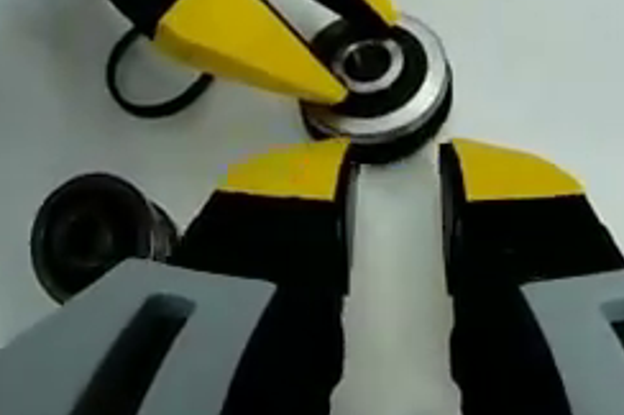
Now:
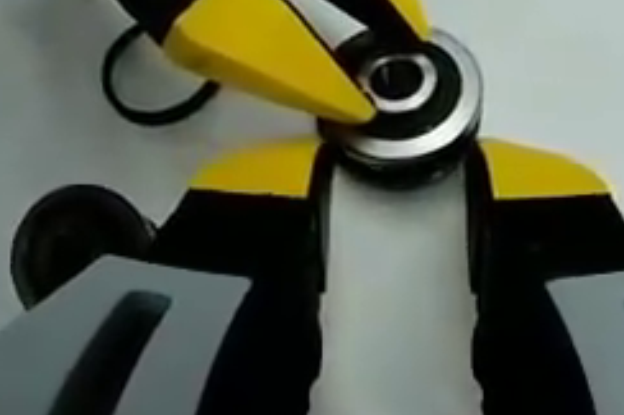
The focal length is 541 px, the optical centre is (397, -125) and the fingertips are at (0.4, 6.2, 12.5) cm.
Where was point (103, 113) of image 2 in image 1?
[110, 110]
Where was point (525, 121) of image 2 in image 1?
[496, 113]
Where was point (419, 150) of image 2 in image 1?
[388, 126]
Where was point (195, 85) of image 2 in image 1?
[192, 78]
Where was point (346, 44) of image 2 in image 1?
[322, 33]
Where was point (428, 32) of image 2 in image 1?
[395, 17]
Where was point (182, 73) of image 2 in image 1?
[178, 67]
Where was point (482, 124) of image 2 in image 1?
[451, 110]
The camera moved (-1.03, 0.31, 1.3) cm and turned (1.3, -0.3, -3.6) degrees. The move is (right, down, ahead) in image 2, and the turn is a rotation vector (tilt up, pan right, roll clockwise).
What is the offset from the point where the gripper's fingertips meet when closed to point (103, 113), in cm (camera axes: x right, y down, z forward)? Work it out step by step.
Match in image 1: (110, 110)
Lens distortion: too large to triangulate
Estimated depth: about 13.7 cm
Right of the camera: about -9.0 cm
Down from the camera: about 7.3 cm
Offset = (right, down, depth) - fingertips = (-9.0, 7.3, 13.7) - (0.4, 6.2, 12.5) = (-9.4, 1.1, 1.2) cm
Between the fingers? no
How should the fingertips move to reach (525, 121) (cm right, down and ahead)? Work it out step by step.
Match in image 1: (496, 113)
Lens distortion: too large to triangulate
Estimated depth: about 13.1 cm
Right of the camera: about 3.4 cm
Down from the camera: about 6.5 cm
Offset = (right, down, depth) - fingertips = (3.4, 6.5, 13.1) - (0.4, 6.2, 12.5) = (3.0, 0.3, 0.6) cm
Between the fingers? maybe
